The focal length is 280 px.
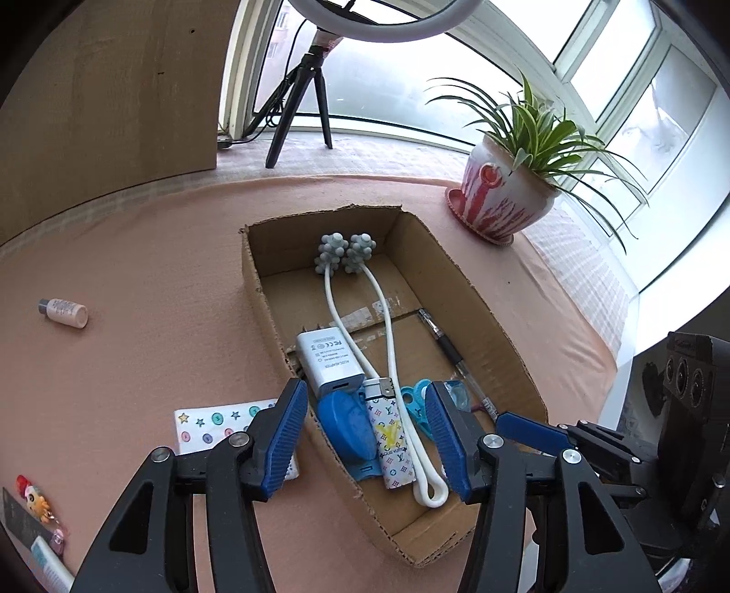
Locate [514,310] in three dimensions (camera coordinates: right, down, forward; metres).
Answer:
(0.208, -0.001, 0.355)

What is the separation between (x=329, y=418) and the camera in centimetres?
15.6

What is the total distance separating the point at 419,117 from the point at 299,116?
1.034ft

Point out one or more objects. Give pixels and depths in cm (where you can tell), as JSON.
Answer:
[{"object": "small bottle", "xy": [63, 312]}, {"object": "cardboard box", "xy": [460, 292], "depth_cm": 24.9}]

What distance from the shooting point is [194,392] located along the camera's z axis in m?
0.174

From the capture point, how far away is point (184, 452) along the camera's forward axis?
12.8 centimetres

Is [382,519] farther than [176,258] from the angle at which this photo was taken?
No

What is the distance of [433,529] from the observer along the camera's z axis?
0.475 feet

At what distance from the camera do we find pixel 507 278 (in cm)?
39.2

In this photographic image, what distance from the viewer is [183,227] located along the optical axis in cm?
24.5

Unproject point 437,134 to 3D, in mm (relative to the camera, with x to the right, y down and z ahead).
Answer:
(202, -499, 664)

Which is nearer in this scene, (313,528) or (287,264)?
(313,528)

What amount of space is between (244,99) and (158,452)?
480 millimetres

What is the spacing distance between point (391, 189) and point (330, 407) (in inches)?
14.23

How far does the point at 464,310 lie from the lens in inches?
9.81

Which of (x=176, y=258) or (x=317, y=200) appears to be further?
(x=317, y=200)

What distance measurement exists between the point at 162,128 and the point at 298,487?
414 millimetres

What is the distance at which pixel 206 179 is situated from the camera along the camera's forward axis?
0.299 meters
